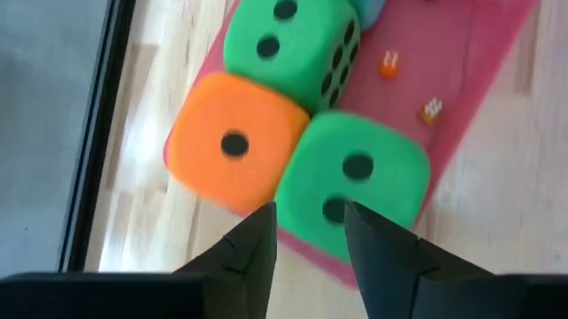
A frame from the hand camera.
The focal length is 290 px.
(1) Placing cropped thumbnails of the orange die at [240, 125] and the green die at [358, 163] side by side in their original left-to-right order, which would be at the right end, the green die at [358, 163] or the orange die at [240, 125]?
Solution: the green die
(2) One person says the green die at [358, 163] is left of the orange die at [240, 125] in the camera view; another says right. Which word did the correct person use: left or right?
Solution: right
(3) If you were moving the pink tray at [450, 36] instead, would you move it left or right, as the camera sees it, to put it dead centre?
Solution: left
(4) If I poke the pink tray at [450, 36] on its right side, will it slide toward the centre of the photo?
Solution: yes
